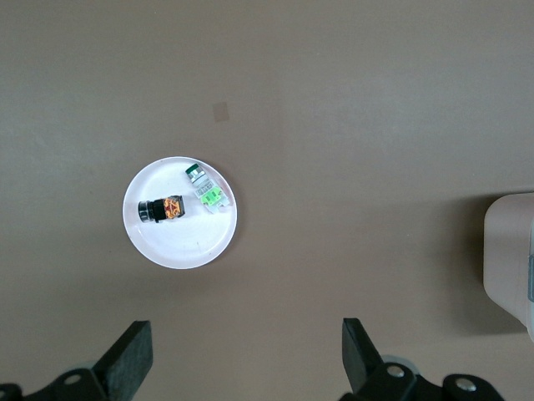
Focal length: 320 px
- Estimate how far the small white plate near (188, 241) sits to the left or right of the gripper tips.
a) right: 129 millimetres
b) left: 129 millimetres
- b) left: 129 millimetres
- Going 300 millimetres along the direction the fingers point: short of the small white plate near (188, 241) still?
a) No
b) Yes
- b) Yes
